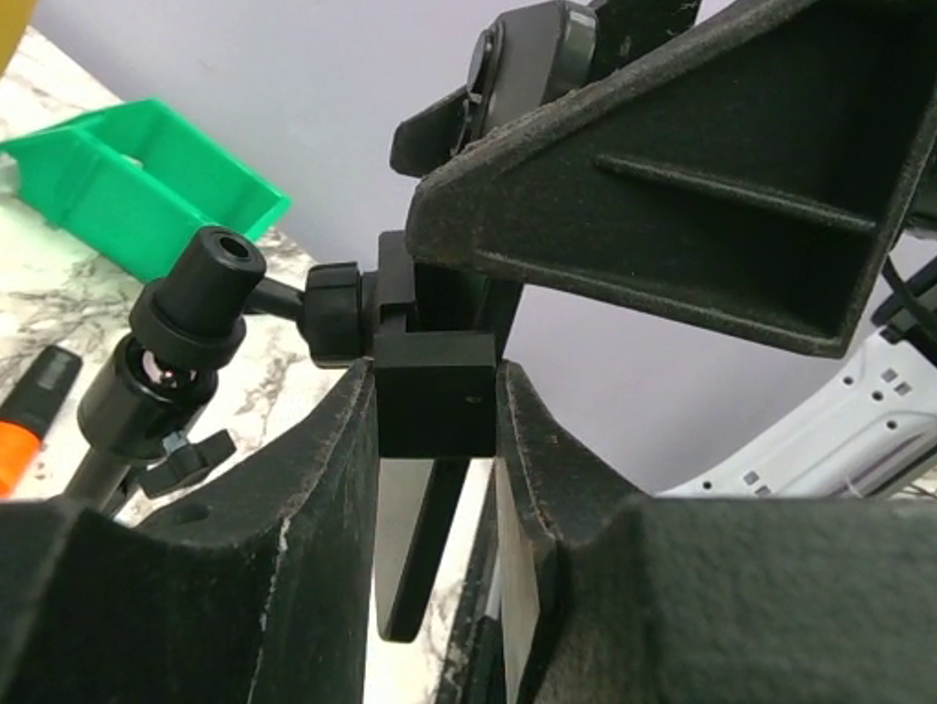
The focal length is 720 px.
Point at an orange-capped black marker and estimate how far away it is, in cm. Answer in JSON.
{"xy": [6, 447], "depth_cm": 36.0}
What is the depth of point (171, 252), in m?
0.521
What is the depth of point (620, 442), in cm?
79.6
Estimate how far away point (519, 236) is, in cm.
12.7
